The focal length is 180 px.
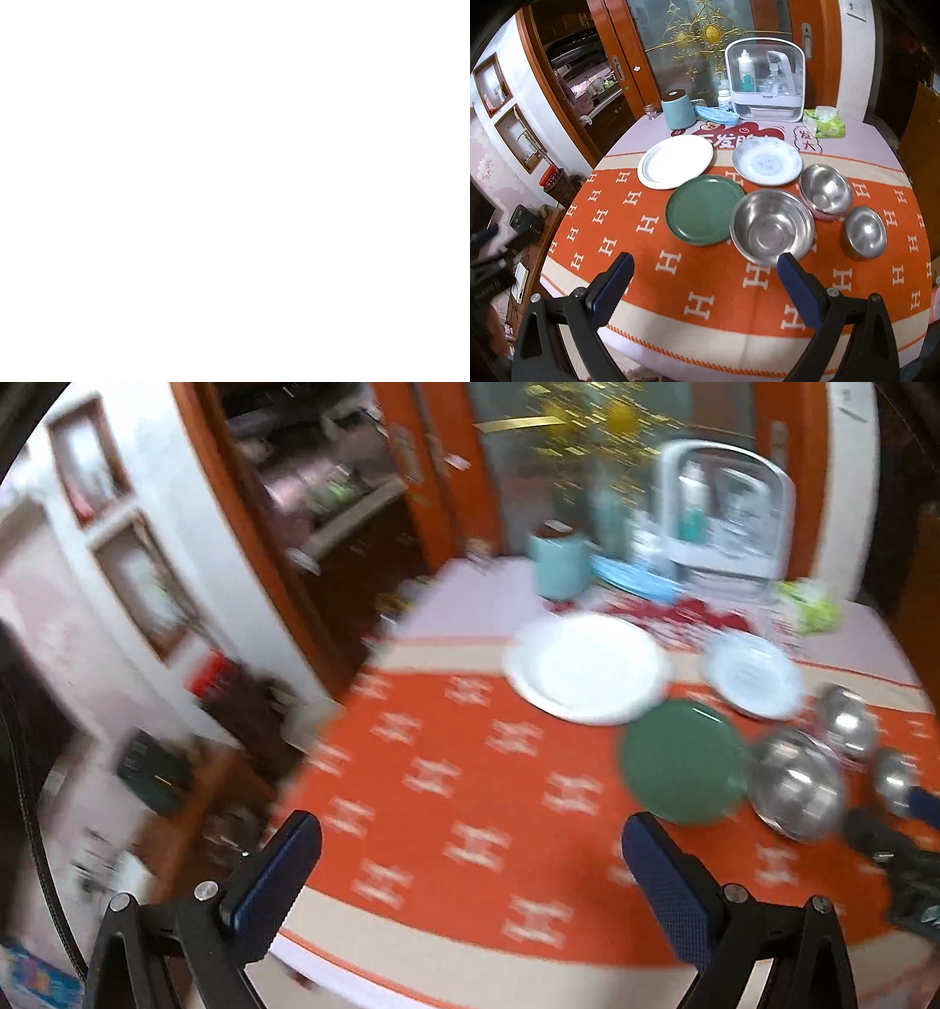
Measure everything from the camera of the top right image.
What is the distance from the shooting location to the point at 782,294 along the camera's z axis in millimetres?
262

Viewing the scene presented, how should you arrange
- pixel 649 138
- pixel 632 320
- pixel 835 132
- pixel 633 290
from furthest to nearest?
pixel 649 138 > pixel 835 132 > pixel 633 290 > pixel 632 320

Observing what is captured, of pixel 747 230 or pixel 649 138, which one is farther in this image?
pixel 649 138

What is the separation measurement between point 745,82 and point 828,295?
0.625 m

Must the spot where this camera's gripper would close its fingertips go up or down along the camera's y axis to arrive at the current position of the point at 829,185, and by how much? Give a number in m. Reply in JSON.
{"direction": "up", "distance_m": 0.071}

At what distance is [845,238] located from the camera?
24.4cm

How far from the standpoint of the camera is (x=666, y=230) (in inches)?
15.17

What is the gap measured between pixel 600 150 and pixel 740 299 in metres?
1.572

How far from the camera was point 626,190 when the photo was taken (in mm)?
490

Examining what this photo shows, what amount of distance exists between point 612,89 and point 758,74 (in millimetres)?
1589

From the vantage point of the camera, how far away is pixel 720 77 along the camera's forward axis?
0.618 meters

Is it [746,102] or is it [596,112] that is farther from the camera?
[596,112]

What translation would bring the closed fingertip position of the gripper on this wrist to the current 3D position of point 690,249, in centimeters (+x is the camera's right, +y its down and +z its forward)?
(-3.2, 5.7, 22.0)

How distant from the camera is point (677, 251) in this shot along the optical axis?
13.83 inches

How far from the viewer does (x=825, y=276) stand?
0.256 m

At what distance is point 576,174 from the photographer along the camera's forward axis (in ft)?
4.582

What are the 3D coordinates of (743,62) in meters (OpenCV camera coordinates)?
(0.123, -0.450, 0.441)

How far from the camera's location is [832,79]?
1.419 ft

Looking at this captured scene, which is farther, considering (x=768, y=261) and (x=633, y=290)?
(x=633, y=290)

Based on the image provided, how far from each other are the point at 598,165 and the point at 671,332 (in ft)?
2.099

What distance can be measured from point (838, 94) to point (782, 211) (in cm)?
60.4

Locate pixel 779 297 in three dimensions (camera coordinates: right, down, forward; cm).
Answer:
(12.7, 16.4, 26.0)

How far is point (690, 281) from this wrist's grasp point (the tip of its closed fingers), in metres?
0.213

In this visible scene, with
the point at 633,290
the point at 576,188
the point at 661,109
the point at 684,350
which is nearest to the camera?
the point at 684,350

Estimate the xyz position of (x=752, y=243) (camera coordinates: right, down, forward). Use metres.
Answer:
(0.089, 0.078, 0.328)

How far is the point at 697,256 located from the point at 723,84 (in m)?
0.619

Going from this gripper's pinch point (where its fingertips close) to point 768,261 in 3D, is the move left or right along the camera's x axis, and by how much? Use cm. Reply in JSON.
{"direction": "right", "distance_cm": 9.9}
